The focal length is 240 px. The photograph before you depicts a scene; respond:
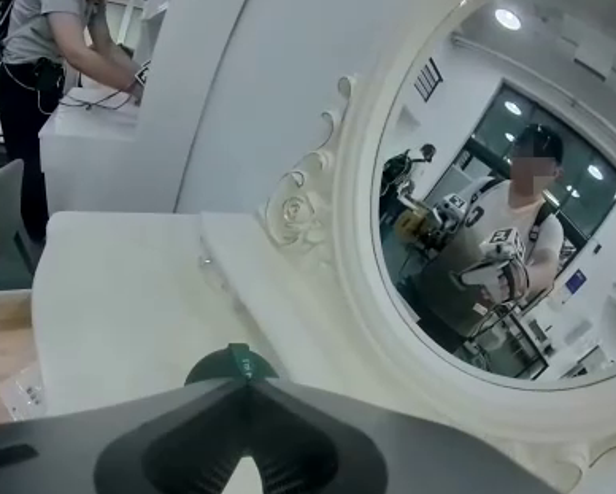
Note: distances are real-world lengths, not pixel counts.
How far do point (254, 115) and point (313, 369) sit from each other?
24.92 inches

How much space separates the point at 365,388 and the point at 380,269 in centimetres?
17.3

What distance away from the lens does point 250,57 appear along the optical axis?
631mm

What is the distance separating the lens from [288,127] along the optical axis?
517mm

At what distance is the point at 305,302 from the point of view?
15.60 inches

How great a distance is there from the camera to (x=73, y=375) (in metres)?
0.181

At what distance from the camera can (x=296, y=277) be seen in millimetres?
428

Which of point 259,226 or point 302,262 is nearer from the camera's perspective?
point 302,262

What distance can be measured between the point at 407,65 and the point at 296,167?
0.805 ft

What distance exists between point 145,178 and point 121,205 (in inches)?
6.87

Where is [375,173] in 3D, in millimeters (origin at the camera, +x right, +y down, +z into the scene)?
(103, -109, 359)

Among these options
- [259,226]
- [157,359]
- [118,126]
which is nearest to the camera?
[157,359]

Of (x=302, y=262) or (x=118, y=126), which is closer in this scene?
(x=302, y=262)

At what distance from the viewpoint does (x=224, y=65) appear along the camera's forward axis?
0.737m

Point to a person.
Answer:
(56, 30)

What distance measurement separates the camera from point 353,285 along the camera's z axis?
35.1 centimetres

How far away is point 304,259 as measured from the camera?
0.424 meters

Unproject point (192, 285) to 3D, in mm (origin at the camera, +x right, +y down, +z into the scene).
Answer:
(-213, 71, 407)
